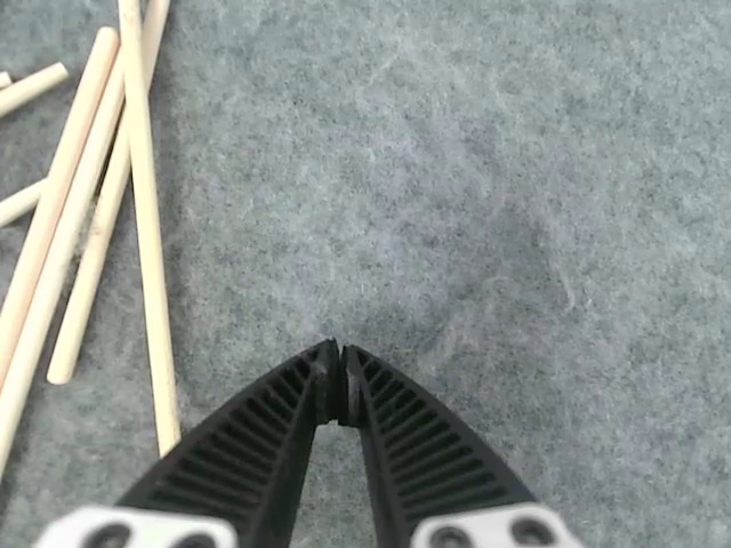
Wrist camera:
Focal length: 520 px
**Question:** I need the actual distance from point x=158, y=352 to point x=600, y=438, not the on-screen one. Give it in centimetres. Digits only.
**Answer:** 14.8

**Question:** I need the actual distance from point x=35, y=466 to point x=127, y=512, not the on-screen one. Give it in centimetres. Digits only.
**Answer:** 8.0

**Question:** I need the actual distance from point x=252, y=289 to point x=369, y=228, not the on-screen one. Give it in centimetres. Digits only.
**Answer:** 4.3

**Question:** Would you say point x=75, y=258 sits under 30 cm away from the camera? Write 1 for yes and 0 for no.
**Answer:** 1

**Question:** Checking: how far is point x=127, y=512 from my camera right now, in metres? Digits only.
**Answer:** 0.075

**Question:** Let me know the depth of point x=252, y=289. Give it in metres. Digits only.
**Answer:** 0.159

